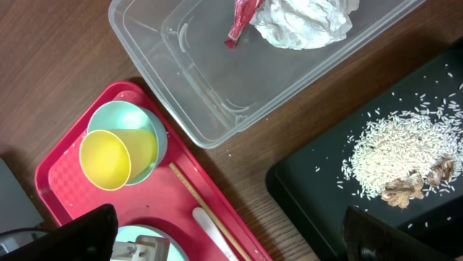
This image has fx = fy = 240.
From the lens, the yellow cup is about 31 cm away.
